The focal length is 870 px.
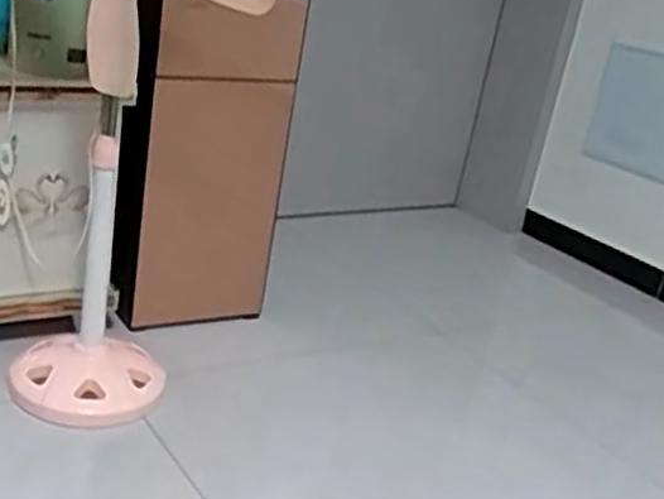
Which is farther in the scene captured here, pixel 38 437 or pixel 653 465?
pixel 653 465

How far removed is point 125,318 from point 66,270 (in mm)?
204

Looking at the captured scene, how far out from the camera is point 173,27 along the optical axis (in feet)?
5.98

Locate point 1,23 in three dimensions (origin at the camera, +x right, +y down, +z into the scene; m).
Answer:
(-0.590, -0.403, 1.497)

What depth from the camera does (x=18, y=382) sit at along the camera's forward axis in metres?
1.43

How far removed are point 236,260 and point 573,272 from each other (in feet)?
3.54

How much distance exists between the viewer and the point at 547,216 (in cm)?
273.8

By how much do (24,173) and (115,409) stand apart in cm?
44.9

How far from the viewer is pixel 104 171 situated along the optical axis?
4.566 ft

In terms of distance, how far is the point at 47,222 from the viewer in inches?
60.17

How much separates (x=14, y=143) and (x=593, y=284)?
1683mm

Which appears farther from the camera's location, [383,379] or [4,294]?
[383,379]

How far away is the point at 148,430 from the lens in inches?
57.02

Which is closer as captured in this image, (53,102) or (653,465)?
(53,102)

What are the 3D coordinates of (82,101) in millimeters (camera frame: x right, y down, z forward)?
(-439, -259, 1485)

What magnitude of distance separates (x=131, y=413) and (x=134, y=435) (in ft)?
0.14

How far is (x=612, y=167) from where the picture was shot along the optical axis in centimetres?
250.5

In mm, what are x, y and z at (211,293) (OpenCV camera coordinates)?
(-278, 101, 1955)

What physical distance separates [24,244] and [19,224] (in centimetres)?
4.2

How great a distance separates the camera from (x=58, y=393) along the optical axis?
55.98 inches

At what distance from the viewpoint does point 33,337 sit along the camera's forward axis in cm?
153.8
